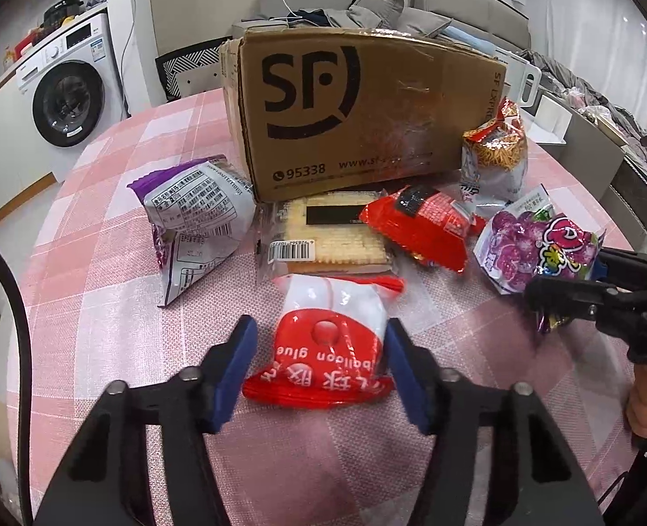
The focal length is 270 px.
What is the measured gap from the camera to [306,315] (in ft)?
0.425

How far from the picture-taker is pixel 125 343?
0.468 feet

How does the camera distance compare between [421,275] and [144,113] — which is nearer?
[421,275]

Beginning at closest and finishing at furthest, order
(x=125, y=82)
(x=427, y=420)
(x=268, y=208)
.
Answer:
(x=427, y=420)
(x=268, y=208)
(x=125, y=82)

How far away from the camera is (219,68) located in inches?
65.02

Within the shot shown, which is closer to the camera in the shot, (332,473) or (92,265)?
(332,473)

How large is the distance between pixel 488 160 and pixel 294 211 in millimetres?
165

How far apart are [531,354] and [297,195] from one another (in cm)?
21.9

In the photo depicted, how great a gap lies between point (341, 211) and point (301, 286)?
80mm

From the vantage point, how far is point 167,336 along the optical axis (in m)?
0.150

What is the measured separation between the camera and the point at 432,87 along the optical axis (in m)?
0.163

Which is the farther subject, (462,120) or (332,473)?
(462,120)

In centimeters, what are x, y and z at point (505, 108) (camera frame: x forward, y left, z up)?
(18.1, -17.7, 14.7)

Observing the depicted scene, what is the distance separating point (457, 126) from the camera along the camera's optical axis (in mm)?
199

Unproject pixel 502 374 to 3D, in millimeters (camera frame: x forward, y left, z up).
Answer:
(137, -119, -75)

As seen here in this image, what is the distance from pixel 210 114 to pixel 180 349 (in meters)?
0.378

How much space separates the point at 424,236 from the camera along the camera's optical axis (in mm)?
160

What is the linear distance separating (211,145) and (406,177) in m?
0.237

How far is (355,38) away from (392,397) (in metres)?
0.216

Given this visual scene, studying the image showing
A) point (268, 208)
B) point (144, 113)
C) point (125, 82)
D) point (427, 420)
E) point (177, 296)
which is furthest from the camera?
point (125, 82)

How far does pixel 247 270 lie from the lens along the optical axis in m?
0.184

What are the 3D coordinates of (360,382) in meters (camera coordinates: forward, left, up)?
(0.114, -0.017, -0.055)

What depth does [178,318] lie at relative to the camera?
159mm
